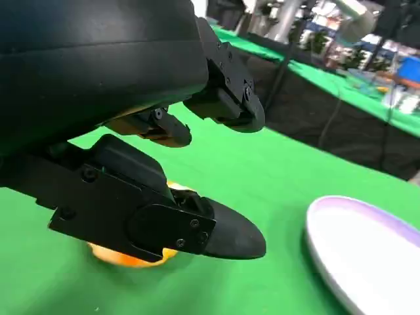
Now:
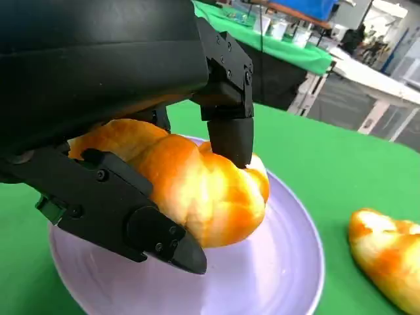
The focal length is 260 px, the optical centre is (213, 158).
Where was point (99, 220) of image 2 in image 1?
on the gripper
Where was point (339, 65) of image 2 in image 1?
out of view
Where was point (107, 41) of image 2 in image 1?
on the gripper
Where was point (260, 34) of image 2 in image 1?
[388, 107]
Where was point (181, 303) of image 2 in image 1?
out of view
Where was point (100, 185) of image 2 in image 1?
on the gripper
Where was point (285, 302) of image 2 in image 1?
out of view
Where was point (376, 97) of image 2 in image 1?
out of view
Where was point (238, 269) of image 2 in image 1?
out of view
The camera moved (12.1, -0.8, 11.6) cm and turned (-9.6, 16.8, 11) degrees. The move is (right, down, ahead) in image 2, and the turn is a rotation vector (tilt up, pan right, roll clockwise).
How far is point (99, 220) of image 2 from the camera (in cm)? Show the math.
In image 1: it moves with the camera, so can't triangulate
Depth ≈ 8.2 cm
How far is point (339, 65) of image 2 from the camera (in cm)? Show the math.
In image 1: out of view, so can't triangulate
Depth ≈ 109.4 cm
